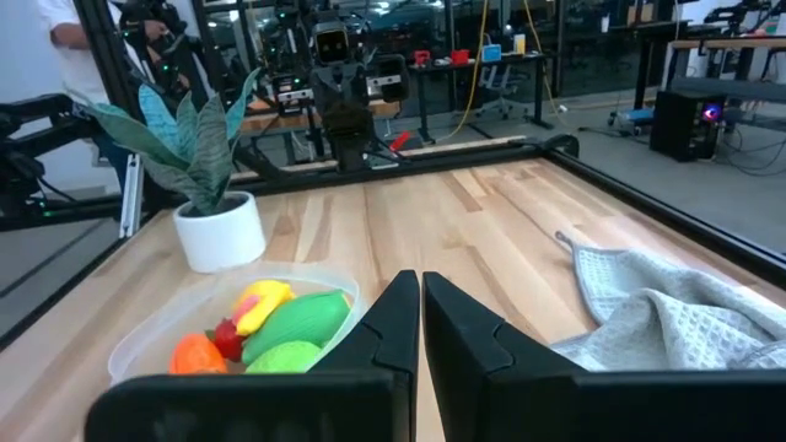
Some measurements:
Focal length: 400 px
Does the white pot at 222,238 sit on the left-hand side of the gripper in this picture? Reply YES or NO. YES
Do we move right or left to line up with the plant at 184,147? left
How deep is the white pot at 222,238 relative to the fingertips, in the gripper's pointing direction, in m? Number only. 0.341
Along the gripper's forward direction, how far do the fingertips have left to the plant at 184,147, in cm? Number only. 35.2
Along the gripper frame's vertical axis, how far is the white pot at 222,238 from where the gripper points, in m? down 0.132
